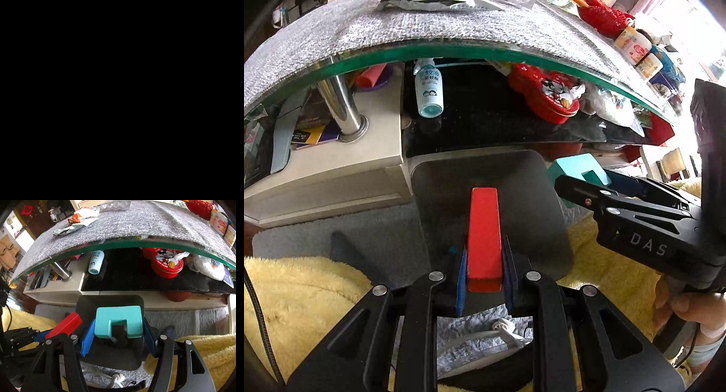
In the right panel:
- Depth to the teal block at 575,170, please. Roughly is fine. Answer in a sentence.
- From the lens, the teal block at 575,170 is about 6 inches away.
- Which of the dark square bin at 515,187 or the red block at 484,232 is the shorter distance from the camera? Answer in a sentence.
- Of the red block at 484,232 and the dark square bin at 515,187, the one nearer the lens is the red block.
